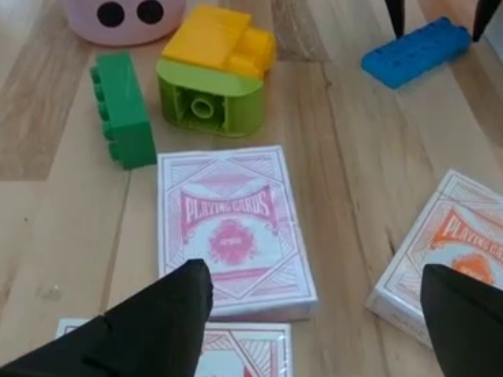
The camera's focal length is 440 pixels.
Q1. To decrease the gap between the pink card pack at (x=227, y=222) and the green block at (x=128, y=134) by moving only the pink card pack, do I sweep it right or left in the image?
A1. left

Q2. Which way does the green block at (x=128, y=134) travel if it's shoved outward, away from the photo's middle, left or right?
A2. left

